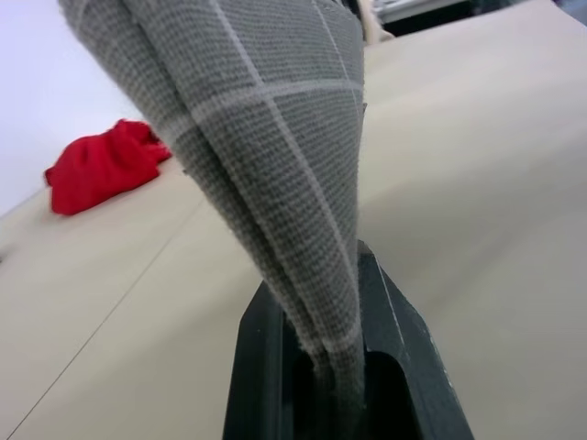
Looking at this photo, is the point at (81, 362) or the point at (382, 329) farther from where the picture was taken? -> point at (81, 362)
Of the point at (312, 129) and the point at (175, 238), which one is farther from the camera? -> point at (175, 238)
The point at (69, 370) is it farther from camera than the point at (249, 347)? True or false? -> True.
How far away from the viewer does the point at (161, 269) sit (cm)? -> 28.9
